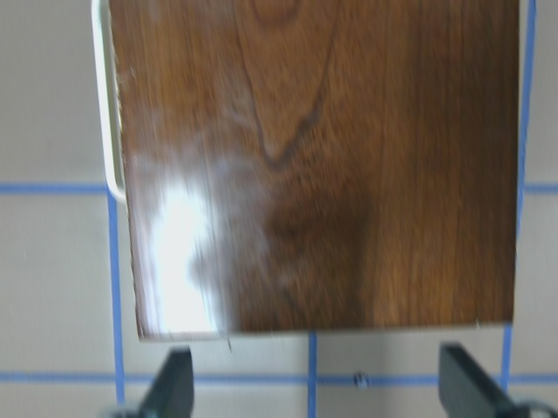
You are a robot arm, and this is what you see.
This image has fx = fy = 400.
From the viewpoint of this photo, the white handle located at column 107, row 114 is 31.6 cm away.
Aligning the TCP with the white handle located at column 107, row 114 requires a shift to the left.
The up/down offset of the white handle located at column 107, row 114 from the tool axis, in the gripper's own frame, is 11.4 cm up.
